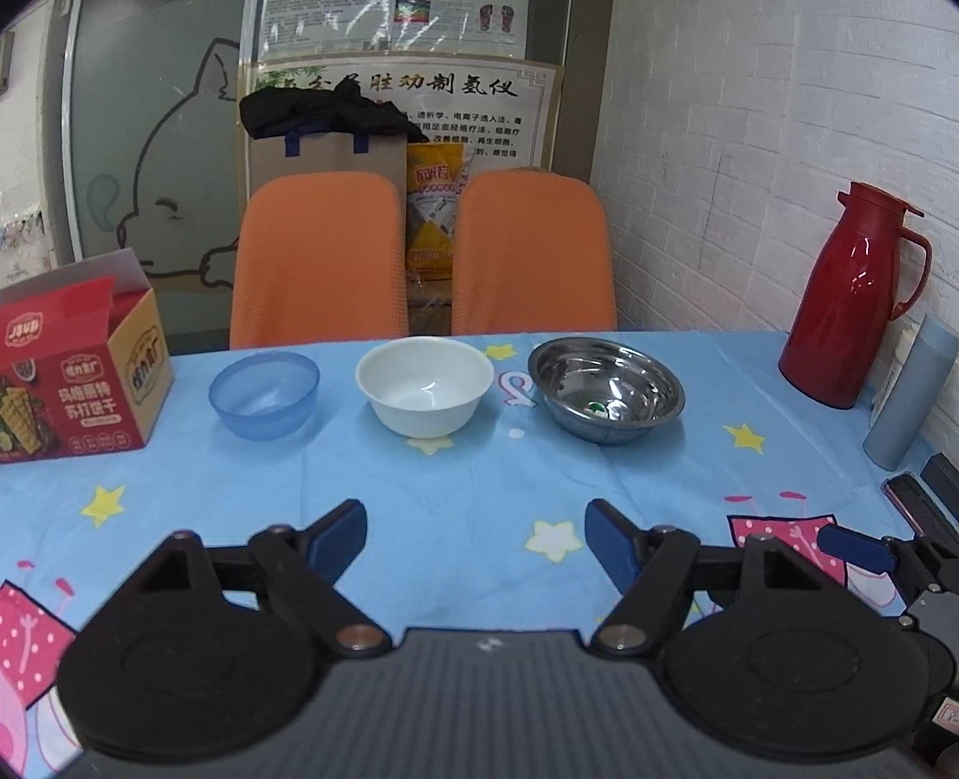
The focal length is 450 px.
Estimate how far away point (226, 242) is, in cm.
120.3
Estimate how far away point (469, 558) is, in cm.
27.8
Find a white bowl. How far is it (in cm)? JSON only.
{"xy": [424, 393], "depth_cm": 41.8}
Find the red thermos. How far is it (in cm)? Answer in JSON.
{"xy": [852, 300], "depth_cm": 42.0}
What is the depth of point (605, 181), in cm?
122.5
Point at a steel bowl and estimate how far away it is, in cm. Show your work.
Location: (606, 388)
Endpoints: (528, 365), (675, 418)
Size in the image = √((675 - 528)² + (418 - 365)²) = 156 px
Actual size ≈ 13.6 cm
Distance = focal length × actual size / size in the image = 450 × 13.6 / 156 = 39.2 cm
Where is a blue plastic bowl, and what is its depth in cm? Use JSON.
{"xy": [264, 394], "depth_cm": 39.5}
